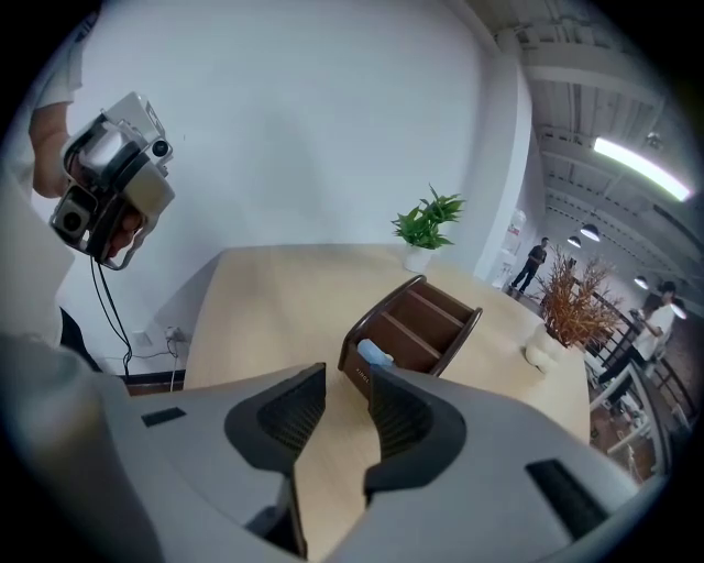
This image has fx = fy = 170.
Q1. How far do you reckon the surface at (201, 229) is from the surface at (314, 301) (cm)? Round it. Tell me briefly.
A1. About 51 cm apart.

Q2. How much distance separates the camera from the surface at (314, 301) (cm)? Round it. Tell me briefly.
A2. About 33 cm.

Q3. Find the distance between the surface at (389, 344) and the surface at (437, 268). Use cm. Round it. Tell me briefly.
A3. Best guess: 57 cm.

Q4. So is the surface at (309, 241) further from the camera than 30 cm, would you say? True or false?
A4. True

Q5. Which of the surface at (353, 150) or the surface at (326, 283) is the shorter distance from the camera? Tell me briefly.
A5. It looks like the surface at (326, 283) is nearer.

